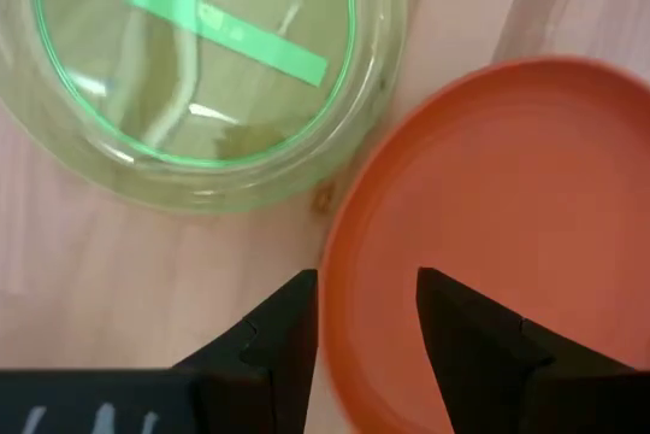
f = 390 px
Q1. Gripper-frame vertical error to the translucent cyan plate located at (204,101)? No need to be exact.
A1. 47 mm up.

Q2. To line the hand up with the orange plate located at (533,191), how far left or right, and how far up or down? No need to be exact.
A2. 91 mm right / 4 mm up.

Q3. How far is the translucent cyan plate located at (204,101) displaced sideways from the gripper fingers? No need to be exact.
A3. 62 mm left.

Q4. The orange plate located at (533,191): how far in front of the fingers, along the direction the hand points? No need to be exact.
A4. 89 mm.

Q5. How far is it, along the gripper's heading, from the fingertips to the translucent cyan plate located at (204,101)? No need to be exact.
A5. 70 mm.

